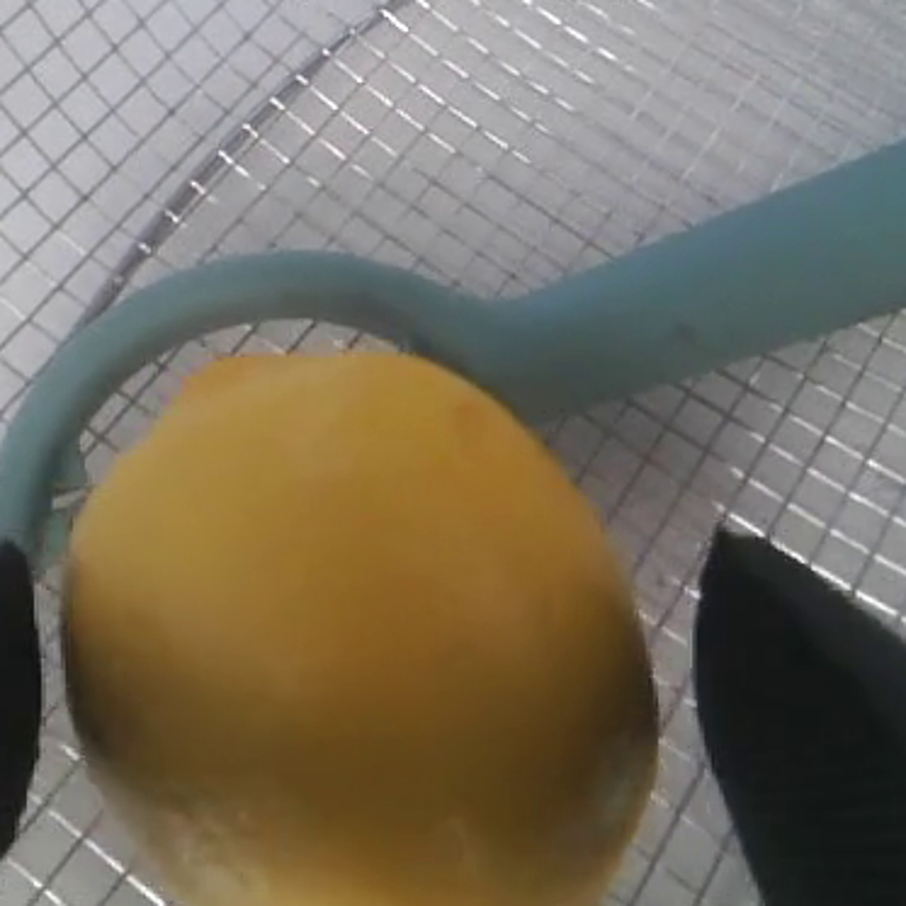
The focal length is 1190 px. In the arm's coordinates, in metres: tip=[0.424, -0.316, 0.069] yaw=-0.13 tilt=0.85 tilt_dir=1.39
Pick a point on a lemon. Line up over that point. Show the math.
Lemon: at (360, 671)
Where the gripper would land: (369, 621)
Gap right in the image: about -0.003 m
Gap up in the image: about -0.009 m
Image right, in the arm's axes = (cos(yaw), sin(yaw)) = (cos(-0.13), sin(-0.13)) = (0.992, -0.130)
Image up, in the arm's axes = (-sin(yaw), cos(yaw)) = (0.130, 0.992)
Move = gap right * image right + gap up * image up = -0.003 * (0.992, -0.130) + (-0.009) * (0.130, 0.992) = (-0.004, -0.009) m
New position = tip + move = (0.424, -0.316) + (-0.004, -0.009) = (0.420, -0.325) m
Distance to move = sqrt((-0.004)^2 + (-0.009)^2) = 0.010 m
Lined up to begin with (within 0.02 m)? 0.010 < 0.02, so yes
